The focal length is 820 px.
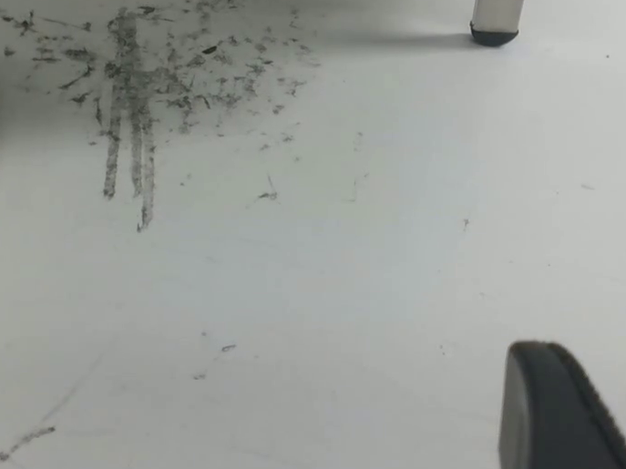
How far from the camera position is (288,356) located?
25.6cm

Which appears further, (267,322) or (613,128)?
(613,128)

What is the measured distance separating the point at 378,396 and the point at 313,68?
0.167m

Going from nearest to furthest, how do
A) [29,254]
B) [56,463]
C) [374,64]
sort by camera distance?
1. [56,463]
2. [29,254]
3. [374,64]

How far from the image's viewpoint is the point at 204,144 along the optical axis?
32.8cm

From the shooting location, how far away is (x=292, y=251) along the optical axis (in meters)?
0.286

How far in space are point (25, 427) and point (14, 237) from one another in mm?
81

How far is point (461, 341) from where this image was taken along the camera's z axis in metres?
0.257

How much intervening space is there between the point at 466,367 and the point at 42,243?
0.504 ft

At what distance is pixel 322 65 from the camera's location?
1.185 ft

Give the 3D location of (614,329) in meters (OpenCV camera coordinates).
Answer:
(0.093, 0.029, 0.258)

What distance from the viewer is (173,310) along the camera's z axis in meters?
0.270

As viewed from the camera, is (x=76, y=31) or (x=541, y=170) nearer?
(x=541, y=170)

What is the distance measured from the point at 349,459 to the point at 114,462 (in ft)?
0.216

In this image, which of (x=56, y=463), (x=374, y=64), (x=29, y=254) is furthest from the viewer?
(x=374, y=64)

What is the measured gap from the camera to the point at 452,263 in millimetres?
280

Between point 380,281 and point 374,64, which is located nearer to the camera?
point 380,281

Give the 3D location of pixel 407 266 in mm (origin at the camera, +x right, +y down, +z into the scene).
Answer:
(32, 11, 280)

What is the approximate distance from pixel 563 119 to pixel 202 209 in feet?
0.483

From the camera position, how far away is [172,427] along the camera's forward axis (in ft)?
0.789

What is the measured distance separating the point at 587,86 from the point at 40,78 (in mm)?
234

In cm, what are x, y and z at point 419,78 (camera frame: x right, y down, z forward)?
(4.5, -6.7, 35.2)

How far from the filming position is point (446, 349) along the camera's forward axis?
0.256 metres
